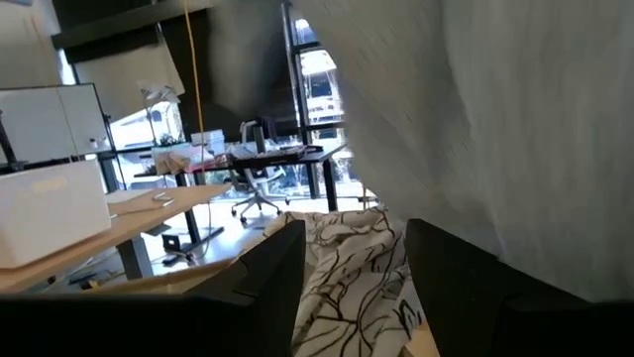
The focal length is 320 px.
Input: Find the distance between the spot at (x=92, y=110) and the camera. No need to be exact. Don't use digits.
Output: twelve feet
